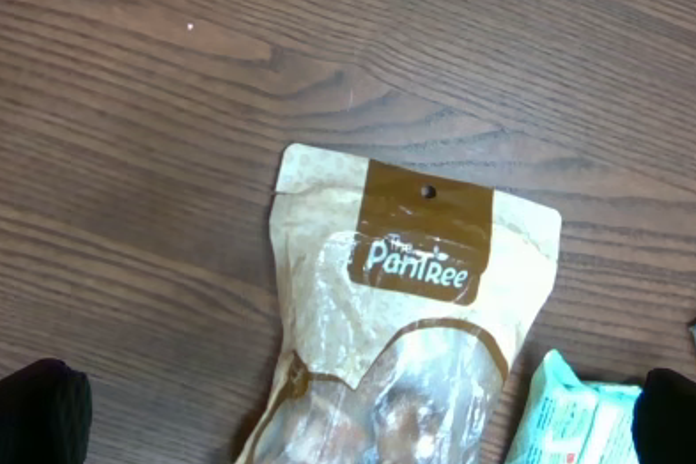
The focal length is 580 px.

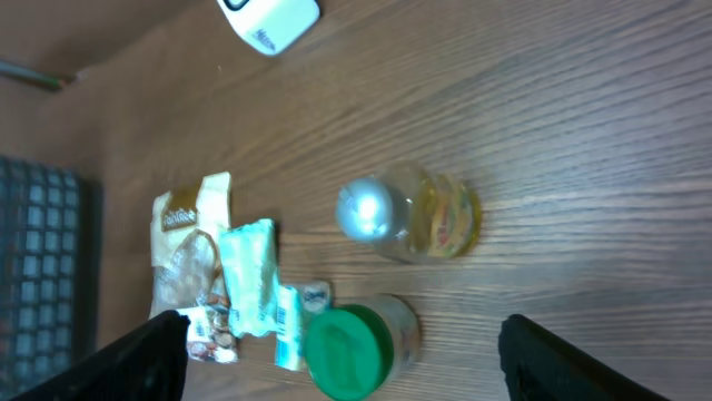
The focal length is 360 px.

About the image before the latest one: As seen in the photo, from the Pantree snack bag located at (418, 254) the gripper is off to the left.
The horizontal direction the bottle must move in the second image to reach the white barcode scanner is left.
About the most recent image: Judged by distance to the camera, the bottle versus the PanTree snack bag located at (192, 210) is closer.
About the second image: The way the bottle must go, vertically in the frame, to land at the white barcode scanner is up.
